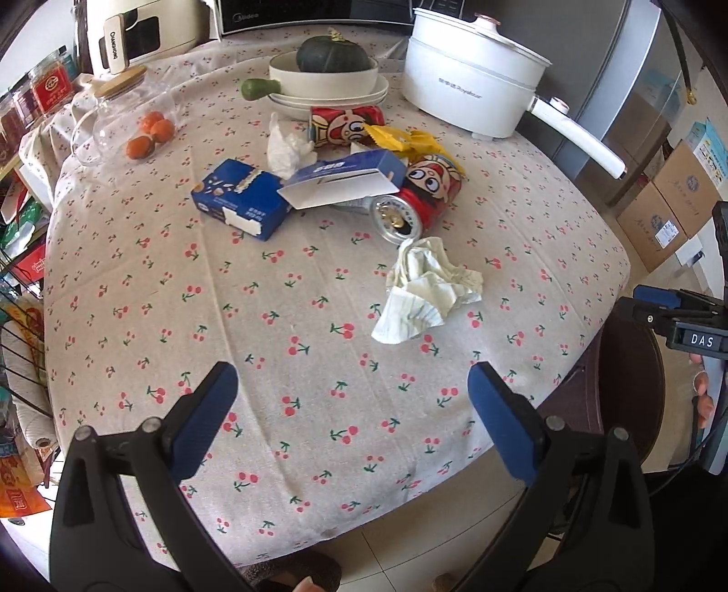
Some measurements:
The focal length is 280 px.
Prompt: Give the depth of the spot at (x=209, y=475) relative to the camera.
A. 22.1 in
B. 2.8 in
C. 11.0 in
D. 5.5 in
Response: D

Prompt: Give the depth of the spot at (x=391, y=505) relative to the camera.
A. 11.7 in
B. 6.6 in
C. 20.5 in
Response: B

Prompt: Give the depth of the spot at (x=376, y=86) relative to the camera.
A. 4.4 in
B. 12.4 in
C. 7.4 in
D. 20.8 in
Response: B

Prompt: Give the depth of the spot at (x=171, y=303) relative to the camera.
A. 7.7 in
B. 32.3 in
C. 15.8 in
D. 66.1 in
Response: A

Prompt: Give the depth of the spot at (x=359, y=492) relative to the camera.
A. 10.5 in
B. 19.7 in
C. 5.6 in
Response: C

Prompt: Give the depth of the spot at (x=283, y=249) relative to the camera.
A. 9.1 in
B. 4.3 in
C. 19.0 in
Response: A

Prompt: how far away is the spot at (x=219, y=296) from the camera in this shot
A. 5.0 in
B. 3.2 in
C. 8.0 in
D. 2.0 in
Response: C

